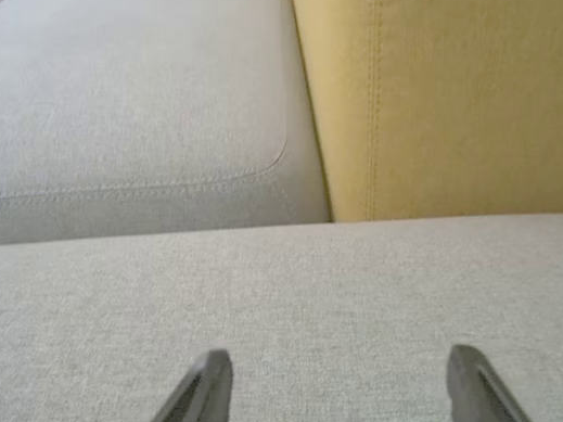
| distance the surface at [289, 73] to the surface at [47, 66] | 28.0 centimetres |
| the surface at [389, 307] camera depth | 26.4 centimetres |
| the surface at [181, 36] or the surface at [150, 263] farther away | the surface at [181, 36] |
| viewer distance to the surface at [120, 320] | 27.0 centimetres |
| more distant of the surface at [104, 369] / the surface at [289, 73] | the surface at [289, 73] |
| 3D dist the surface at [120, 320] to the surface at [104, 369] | 3.6 centimetres |
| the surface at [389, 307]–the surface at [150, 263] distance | 14.7 centimetres |
